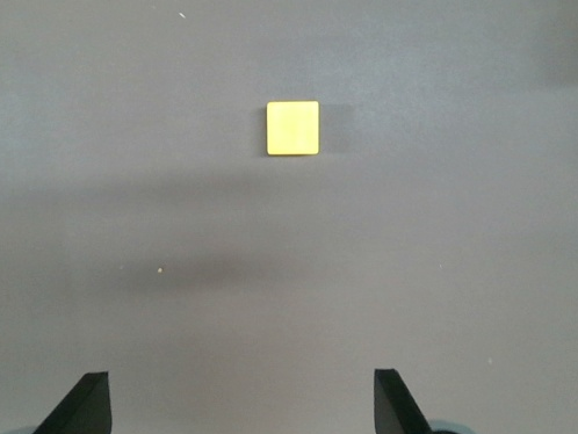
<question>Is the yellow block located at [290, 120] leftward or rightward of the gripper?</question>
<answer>Pretty sure it's right.</answer>
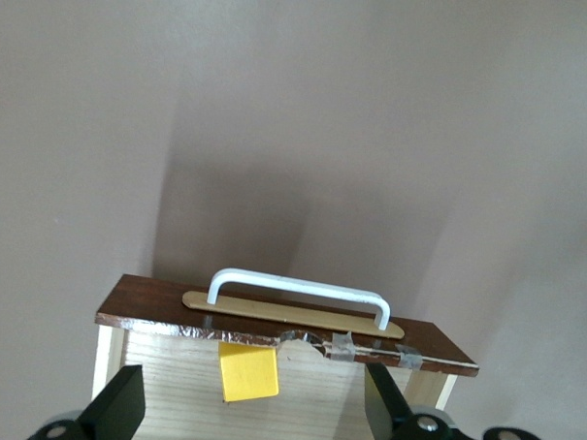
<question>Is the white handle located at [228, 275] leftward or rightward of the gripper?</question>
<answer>Pretty sure it's left.</answer>
